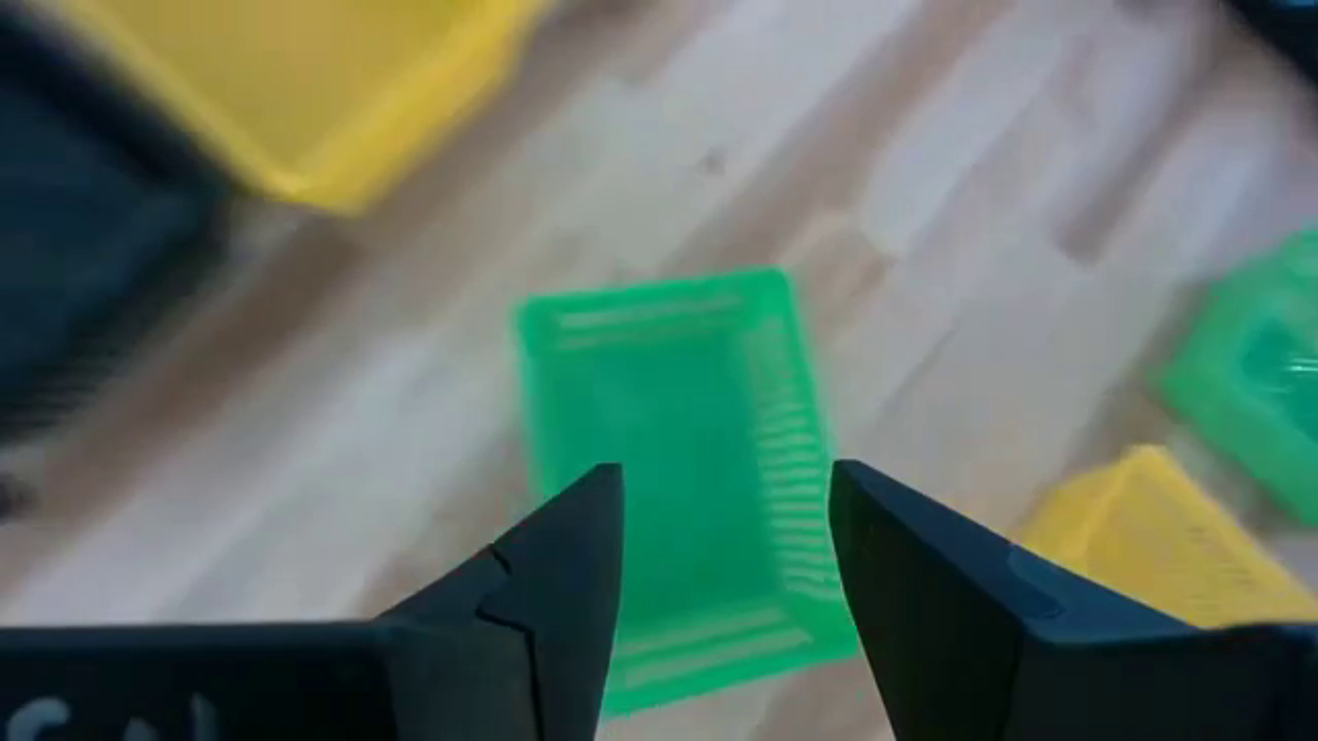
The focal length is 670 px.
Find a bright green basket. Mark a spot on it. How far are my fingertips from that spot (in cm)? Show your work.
Where the fingertips would meet: pixel (727, 494), depth ≈ 11.0 cm
Bright green basket: pixel (682, 445), depth ≈ 31.0 cm
Ahead = object depth - fingertip depth = 31.0 - 11.0 = 20.0 cm
Right of the fingertips ≈ -0.2 cm
Down from the fingertips ≈ 1.2 cm
Total distance = √(ahead² + right² + down²) = √(20.0² + (-0.2)² + 1.2²) = 20.0 cm
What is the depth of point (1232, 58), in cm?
41.6
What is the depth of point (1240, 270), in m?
0.388
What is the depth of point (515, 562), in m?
0.070
